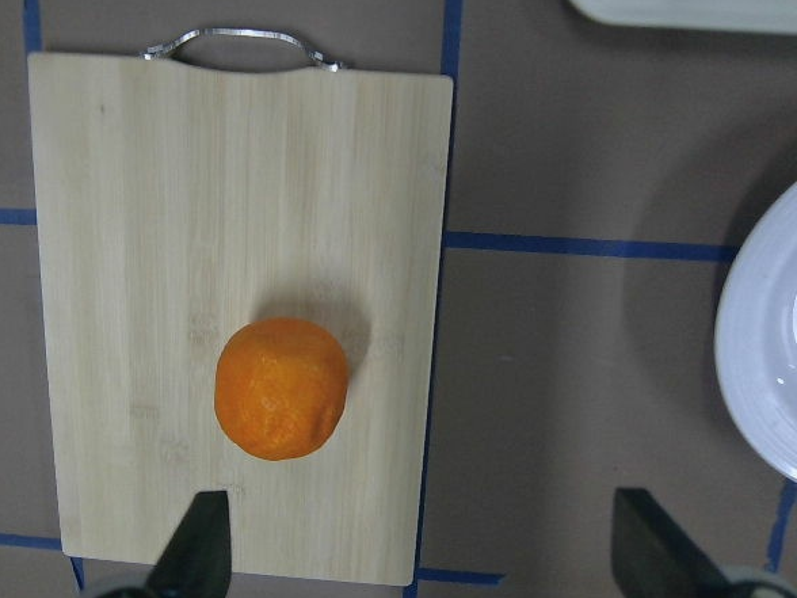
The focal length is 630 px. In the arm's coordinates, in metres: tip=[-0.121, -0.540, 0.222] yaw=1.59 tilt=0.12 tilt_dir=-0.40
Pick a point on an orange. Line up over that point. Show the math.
Orange: pixel (283, 366)
Going straight down, the gripper lands at: (408, 295)
Gap right in the picture ~ -0.063 m
Gap up in the picture ~ -0.021 m
Picture right, in the arm's axes = (cos(yaw), sin(yaw)) = (cos(1.59), sin(1.59)) = (-0.019, 1.000)
Picture up, in the arm's axes = (-sin(yaw), cos(yaw)) = (-1.000, -0.019)
Move = gap right * picture right + gap up * picture up = -0.063 * (-0.019, 1.000) + (-0.021) * (-1.000, -0.019) = (0.022, -0.063) m
Target = tip + move = (-0.121, -0.540) + (0.022, -0.063) = (-0.099, -0.603) m
Distance to move = sqrt(0.022**2 + (-0.063)**2) = 0.067 m
Lined up before the move (within 0.02 m)? 0.067 >= 0.02, so no
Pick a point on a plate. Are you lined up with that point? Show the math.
Plate: pixel (757, 319)
Going straight down, the gripper lands at: (408, 295)
Gap right in the picture ~ 0.195 m
Gap up in the picture ~ -0.012 m
Picture right, in the arm's axes = (cos(yaw), sin(yaw)) = (cos(1.59), sin(1.59)) = (-0.019, 1.000)
Picture up, in the arm's axes = (-sin(yaw), cos(yaw)) = (-1.000, -0.019)
Move = gap right * picture right + gap up * picture up = 0.195 * (-0.019, 1.000) + (-0.012) * (-1.000, -0.019) = (0.008, 0.195) m
Target = tip + move = (-0.121, -0.540) + (0.008, 0.195) = (-0.113, -0.345) m
Distance to move = sqrt(0.008**2 + 0.195**2) = 0.195 m
Lined up (within 0.02 m)? 0.195 >= 0.02, so no
